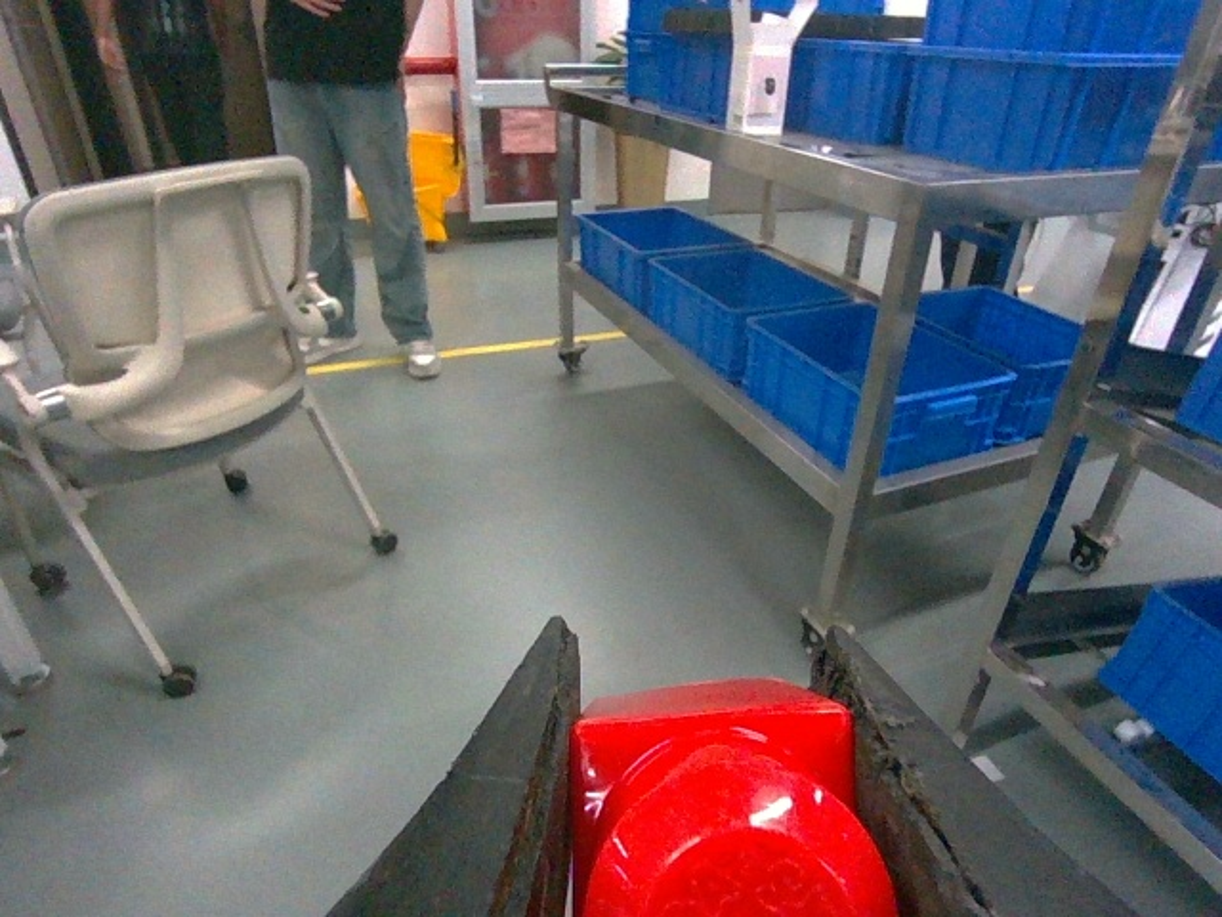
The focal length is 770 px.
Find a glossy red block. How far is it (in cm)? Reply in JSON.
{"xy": [716, 791], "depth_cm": 7.1}
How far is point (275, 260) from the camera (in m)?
1.275
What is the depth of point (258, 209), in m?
1.197
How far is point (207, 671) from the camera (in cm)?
142.0
